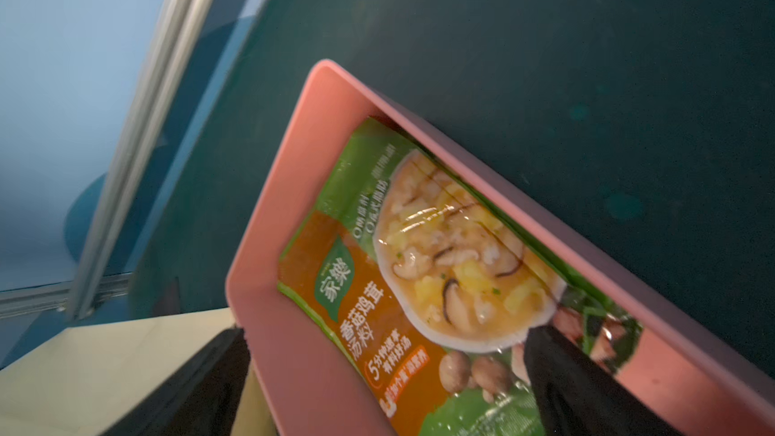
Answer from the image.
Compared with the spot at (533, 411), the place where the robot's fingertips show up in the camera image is higher.
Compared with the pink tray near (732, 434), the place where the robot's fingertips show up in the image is higher.
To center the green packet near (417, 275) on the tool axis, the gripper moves 0.015m to the right and 0.022m down.
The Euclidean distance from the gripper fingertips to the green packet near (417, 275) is 0.065m.
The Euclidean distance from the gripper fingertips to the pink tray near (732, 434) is 0.131m.
